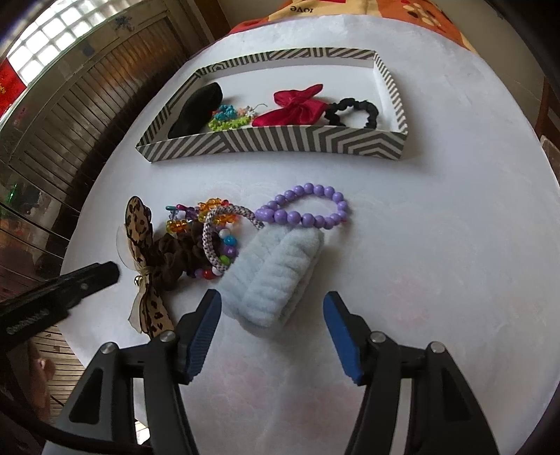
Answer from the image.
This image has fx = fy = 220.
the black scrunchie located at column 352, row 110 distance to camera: 20.7 centimeters
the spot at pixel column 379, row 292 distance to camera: 14.1 centimeters
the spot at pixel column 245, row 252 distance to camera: 14.6 centimeters
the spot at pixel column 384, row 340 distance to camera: 7.0 centimeters
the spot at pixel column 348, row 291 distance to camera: 14.8 centimeters
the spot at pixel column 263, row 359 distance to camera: 14.5 centimeters
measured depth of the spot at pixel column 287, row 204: 18.5 centimeters
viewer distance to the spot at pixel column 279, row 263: 13.1 centimeters
